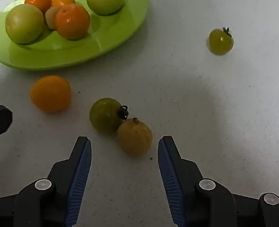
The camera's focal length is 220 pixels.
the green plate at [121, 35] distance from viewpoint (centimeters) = 22.3
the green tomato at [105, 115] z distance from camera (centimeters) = 16.8
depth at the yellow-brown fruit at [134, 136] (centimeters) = 15.9
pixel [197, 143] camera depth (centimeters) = 18.0
